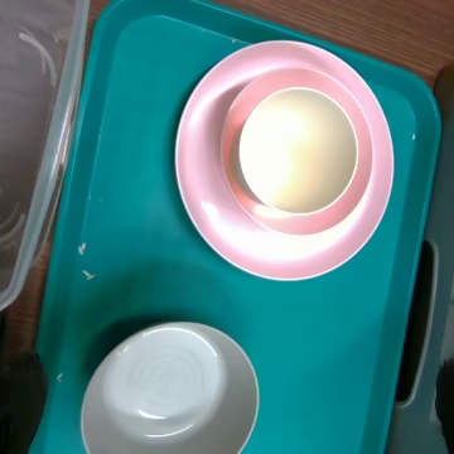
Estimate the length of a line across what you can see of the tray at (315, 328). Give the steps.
True size ≈ 30.1 cm
Edge pixels: (60, 216), (412, 279)
Apparent size = √((412 - 60)² + (279 - 216)²) = 358 px
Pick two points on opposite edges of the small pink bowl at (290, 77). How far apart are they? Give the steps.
True size ≈ 12.2 cm
Edge pixels: (296, 68), (296, 233)
Apparent size = 233 - 68 = 165 px
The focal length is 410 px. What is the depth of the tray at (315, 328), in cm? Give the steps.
Depth = focal length × true size / apparent size = 410 × 30.1 / 358 = 34.5 cm
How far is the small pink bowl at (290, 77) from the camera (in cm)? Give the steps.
Depth = focal length × true size / apparent size = 410 × 12.2 / 165 = 30.3 cm
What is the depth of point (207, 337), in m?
0.319
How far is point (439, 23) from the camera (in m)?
0.387
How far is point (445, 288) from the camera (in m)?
0.348
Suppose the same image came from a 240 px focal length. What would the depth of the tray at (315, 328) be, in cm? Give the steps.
Depth = focal length × true size / apparent size = 240 × 30.1 / 358 = 20.2 cm
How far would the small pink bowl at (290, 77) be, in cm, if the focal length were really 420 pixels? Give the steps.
Depth = focal length × true size / apparent size = 420 × 12.2 / 165 = 31.1 cm
